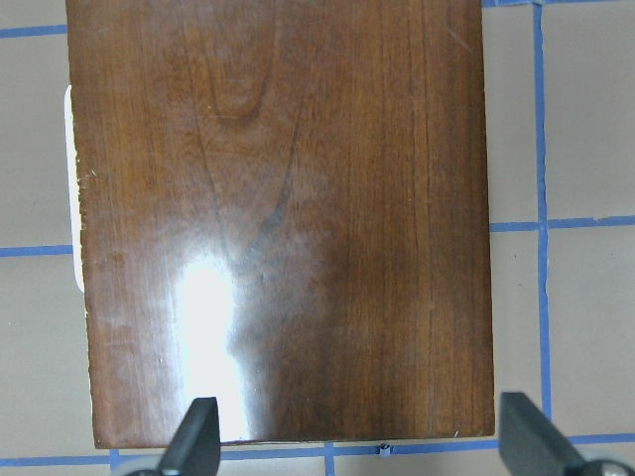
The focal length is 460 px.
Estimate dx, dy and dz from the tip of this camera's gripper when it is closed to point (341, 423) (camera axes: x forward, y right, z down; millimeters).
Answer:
(136, 1, 61)

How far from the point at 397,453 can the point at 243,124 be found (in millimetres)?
406

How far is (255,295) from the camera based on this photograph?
0.294 m

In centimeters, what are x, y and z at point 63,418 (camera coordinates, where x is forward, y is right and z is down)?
(51.7, -29.0, 20.2)

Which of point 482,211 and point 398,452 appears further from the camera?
point 398,452

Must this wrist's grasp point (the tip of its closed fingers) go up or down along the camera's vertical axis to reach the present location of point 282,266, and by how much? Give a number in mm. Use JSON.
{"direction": "up", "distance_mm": 41}

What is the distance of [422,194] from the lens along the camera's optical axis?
0.952 ft

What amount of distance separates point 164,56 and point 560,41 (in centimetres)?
41.8

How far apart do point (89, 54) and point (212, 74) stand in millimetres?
79

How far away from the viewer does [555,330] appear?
1.649 ft

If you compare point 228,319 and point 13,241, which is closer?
point 228,319

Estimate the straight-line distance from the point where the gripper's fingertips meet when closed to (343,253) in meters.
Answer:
0.141

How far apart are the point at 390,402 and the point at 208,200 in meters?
0.173

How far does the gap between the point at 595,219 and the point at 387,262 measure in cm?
32.9

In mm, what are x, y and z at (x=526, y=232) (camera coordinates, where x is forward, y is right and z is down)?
(498, 223, -8)

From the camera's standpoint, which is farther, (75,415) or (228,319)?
(75,415)

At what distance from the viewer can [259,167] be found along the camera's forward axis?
0.290 m

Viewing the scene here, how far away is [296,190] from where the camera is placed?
291 millimetres

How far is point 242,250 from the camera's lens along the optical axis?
0.960 feet

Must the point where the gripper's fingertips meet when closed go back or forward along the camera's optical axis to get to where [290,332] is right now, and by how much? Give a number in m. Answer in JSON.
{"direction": "forward", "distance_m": 0.134}

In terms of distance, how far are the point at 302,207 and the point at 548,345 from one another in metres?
0.363

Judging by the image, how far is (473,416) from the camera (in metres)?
0.295

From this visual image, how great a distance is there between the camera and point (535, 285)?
0.500m

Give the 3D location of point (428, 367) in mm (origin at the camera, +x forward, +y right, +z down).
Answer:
(294, 69, 82)

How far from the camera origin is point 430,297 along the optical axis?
29.2 centimetres
